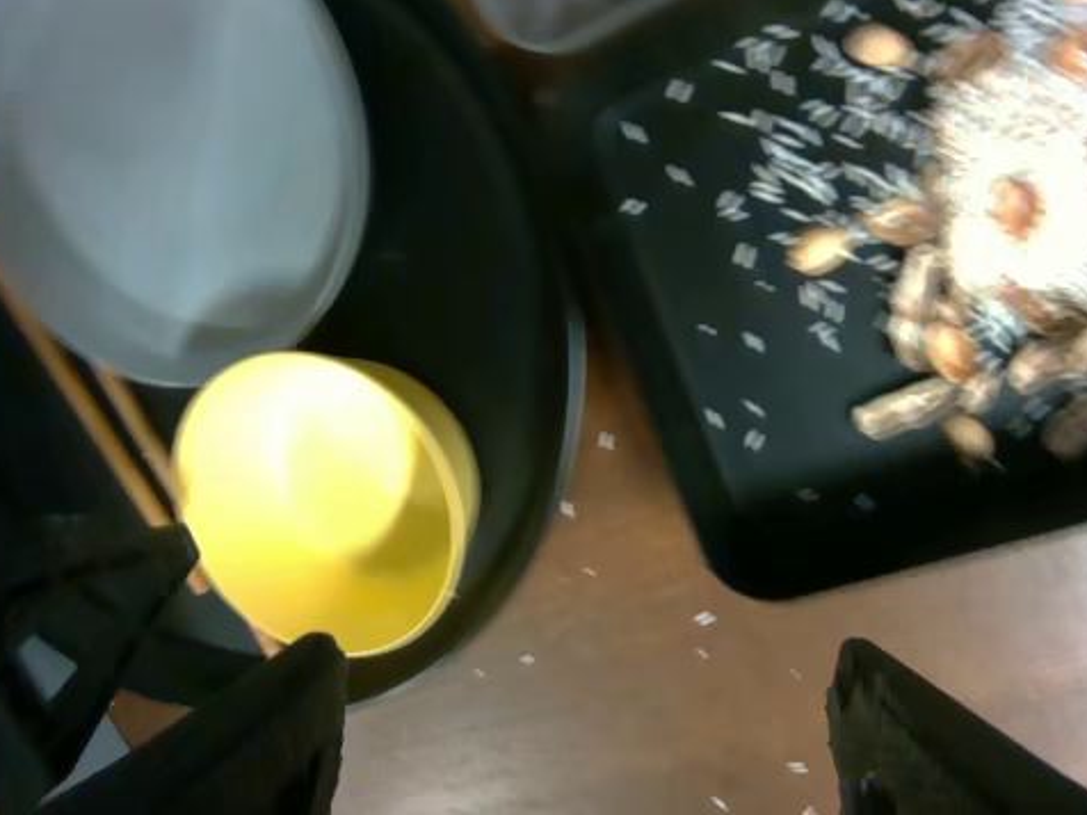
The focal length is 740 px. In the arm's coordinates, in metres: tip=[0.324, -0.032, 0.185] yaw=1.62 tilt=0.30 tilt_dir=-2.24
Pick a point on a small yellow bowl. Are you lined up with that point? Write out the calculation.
Small yellow bowl: pixel (323, 450)
Where the gripper would land: (702, 382)
Gap right in the image ≈ -0.160 m
Gap up in the image ≈ -0.038 m
Image right, in the arm's axes = (cos(yaw), sin(yaw)) = (cos(1.62), sin(1.62)) = (-0.049, 0.999)
Image up, in the arm's axes = (-sin(yaw), cos(yaw)) = (-0.999, -0.049)
Move = gap right × image right + gap up × image up = -0.160 × (-0.049, 0.999) + (-0.038) × (-0.999, -0.049) = (0.046, -0.158) m
Target = tip + move = (0.324, -0.032) + (0.046, -0.158) = (0.370, -0.190) m
Distance to move = √(0.046² + (-0.158)²) = 0.165 m
Lined up (within 0.02 m)? 0.165 ≥ 0.02, so no
